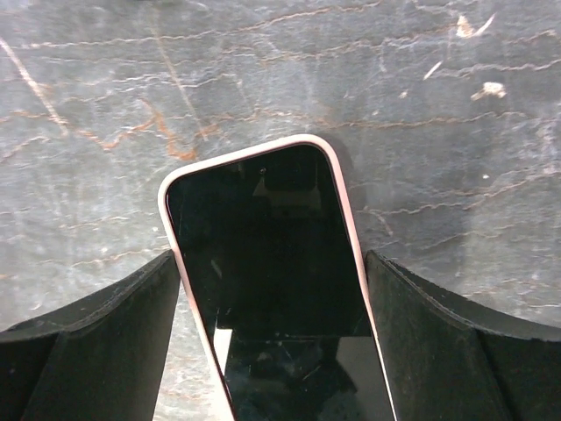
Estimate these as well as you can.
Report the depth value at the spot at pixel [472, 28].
approximately 12.6 centimeters
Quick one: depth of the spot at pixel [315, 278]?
approximately 15.2 centimeters
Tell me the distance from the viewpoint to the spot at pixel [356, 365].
approximately 15.7 centimeters
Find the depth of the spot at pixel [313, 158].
approximately 14.4 centimeters
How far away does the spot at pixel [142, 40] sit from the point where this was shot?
approximately 16.7 centimeters
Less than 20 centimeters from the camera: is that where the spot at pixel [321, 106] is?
yes
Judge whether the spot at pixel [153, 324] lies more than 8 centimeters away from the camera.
yes
